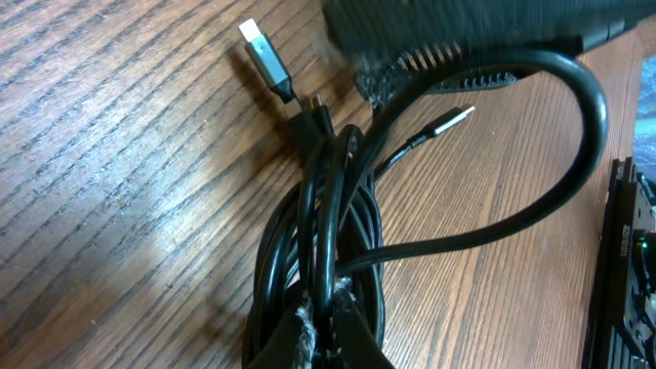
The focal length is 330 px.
### whether the point at <174, 145> is farther from the viewer than the point at <400, 281>
no

### Does the point at <126, 328> or the point at <214, 118> sit farther from the camera?
point at <214, 118>

### Estimate how far the point at <126, 328> lies from the point at <228, 28> in the physical scene. I need it in inches.
5.2

### Can you see whether the point at <499, 99> or the point at <224, 323> is farther from the camera?
point at <499, 99>

### Looking at this photo, what's the depth of the point at <228, 28>? I need it in inches.
6.1

### Checking: how far is the point at <224, 323> from the point at <174, 145>? I need it in inches.
3.0

### Estimate the real-world distance between the point at <400, 281> and the point at <214, 118>. I need it in inches.
5.3

